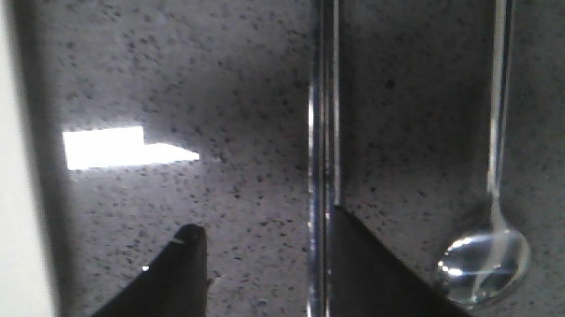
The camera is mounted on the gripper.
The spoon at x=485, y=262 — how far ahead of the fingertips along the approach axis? 0.059 meters.
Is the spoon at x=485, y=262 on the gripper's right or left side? Right.
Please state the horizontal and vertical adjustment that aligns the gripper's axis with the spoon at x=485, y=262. Right 0.086 meters / down 0.044 meters.
